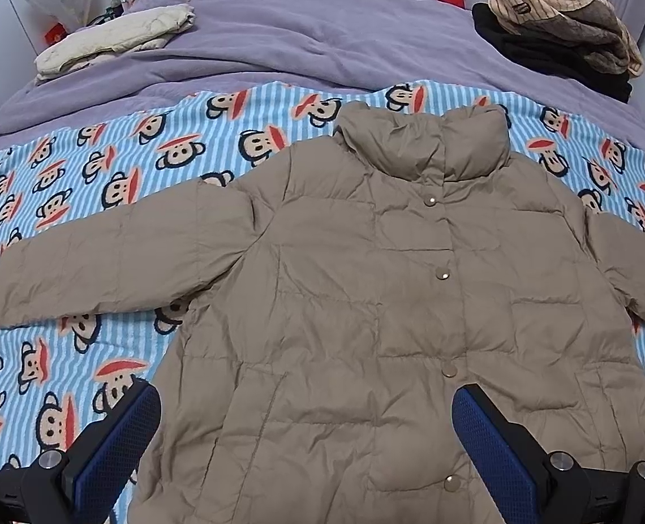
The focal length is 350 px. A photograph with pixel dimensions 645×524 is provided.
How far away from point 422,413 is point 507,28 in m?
0.89

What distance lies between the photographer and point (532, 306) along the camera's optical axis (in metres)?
0.32

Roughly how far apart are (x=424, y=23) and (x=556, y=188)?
0.57 meters

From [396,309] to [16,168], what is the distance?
2.555 ft

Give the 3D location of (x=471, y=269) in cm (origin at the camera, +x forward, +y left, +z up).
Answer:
(35.3, -16.0, -0.6)

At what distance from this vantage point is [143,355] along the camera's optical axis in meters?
0.34

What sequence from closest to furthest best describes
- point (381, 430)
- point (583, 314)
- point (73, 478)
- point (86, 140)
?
1. point (73, 478)
2. point (381, 430)
3. point (583, 314)
4. point (86, 140)

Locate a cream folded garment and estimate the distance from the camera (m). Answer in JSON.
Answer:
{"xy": [113, 39], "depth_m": 0.614}

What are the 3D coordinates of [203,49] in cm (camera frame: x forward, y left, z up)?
(58.5, 23.2, 43.6)

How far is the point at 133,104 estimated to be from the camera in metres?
0.58

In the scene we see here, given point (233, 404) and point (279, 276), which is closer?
point (233, 404)

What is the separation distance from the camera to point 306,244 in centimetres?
36.9

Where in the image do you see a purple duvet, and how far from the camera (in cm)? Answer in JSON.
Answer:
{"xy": [300, 39], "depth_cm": 62.5}

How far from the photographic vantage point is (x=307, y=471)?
24.8 centimetres

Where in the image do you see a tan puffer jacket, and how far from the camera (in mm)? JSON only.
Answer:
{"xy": [390, 327], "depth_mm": 318}

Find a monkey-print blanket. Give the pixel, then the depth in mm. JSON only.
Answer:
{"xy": [35, 351], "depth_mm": 330}

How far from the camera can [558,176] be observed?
440 mm

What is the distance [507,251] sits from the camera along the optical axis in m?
0.36

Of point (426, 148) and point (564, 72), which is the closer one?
point (426, 148)

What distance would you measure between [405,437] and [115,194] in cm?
48.7

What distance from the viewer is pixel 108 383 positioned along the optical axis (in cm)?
31.0
